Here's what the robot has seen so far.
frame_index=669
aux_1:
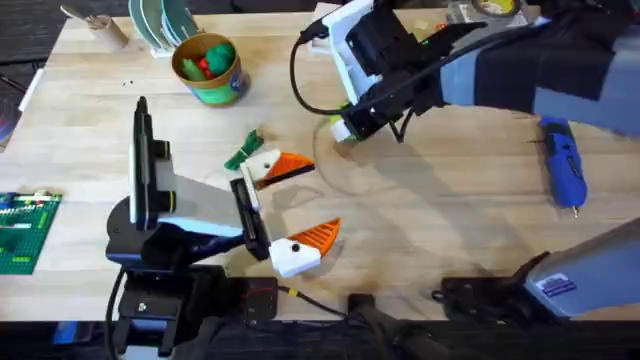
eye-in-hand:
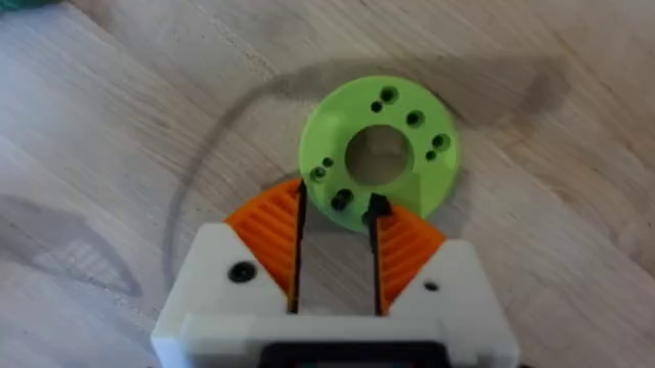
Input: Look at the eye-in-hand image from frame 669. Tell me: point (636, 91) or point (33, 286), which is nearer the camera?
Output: Point (636, 91)
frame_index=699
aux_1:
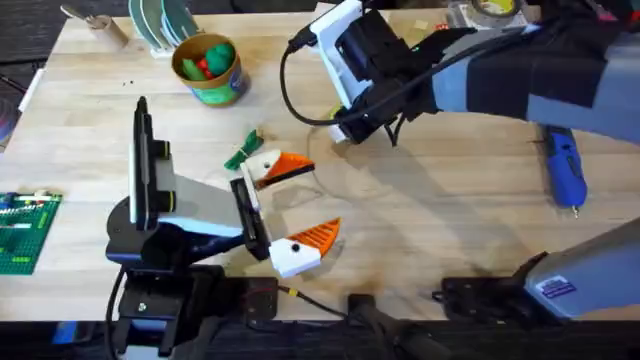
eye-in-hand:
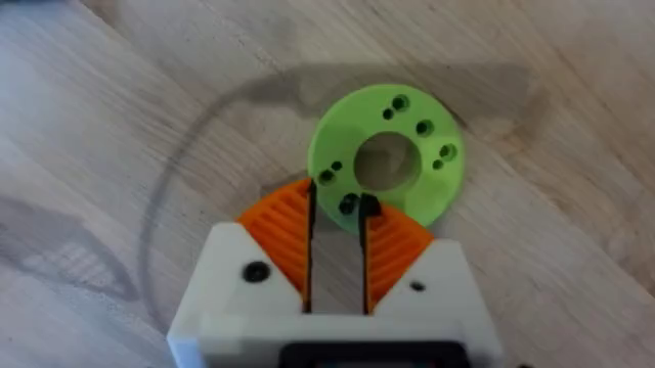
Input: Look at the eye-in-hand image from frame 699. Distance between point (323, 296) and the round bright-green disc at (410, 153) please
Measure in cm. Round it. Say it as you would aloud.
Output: Eleven centimetres
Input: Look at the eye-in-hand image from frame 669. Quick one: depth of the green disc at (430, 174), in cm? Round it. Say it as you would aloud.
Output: Twenty-one centimetres
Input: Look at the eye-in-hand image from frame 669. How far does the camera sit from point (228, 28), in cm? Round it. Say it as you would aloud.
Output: Twenty-one centimetres
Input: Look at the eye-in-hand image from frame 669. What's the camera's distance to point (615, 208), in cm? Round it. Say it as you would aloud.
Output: Twenty-three centimetres
